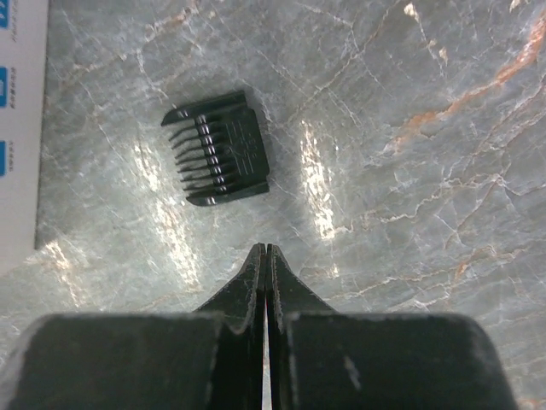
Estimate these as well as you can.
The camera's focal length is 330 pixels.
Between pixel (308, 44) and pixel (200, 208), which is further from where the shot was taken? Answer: The farther one is pixel (200, 208).
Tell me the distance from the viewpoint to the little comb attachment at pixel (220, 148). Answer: I'd estimate 0.154 m.
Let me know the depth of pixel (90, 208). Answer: Around 0.174 m.
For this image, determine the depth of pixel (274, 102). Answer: The depth is 0.159 m.
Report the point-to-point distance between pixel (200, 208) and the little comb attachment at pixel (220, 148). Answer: Approximately 0.037 m.
